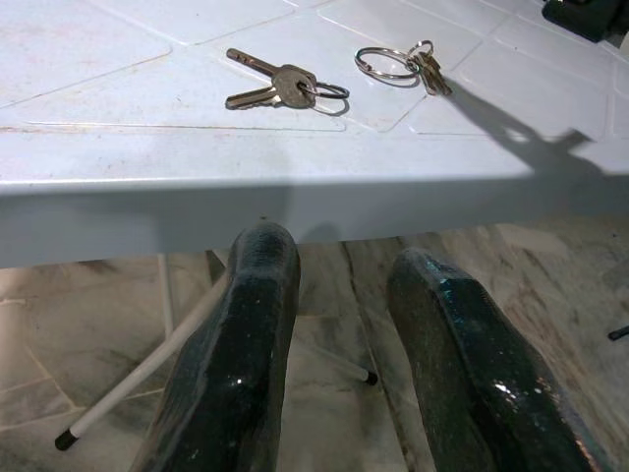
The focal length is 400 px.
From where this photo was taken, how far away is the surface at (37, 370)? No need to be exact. 77 centimetres
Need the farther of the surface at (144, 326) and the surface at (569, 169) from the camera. The surface at (144, 326)
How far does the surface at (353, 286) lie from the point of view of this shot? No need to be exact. 102 centimetres
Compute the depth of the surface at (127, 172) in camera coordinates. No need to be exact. 14 centimetres
